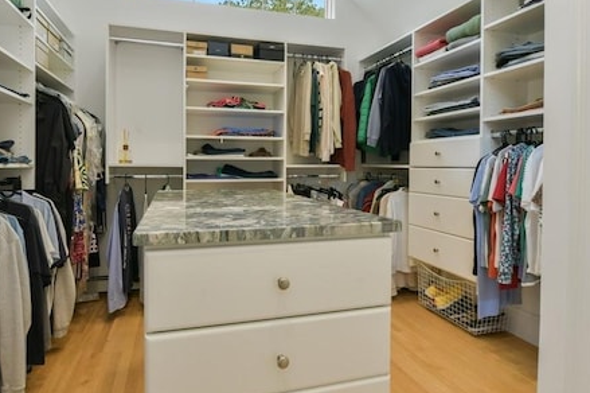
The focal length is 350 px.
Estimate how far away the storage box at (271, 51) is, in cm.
305.3
